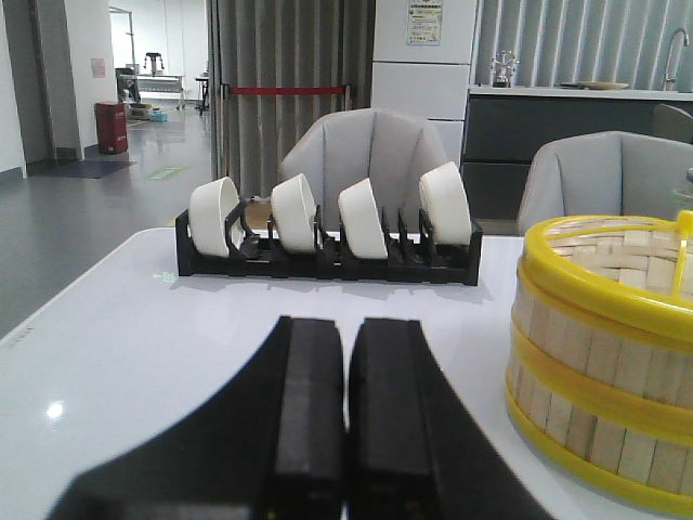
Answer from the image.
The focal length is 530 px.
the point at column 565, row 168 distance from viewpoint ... 1.062m
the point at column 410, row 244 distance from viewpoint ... 0.800m
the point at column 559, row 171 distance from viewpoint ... 1.059m
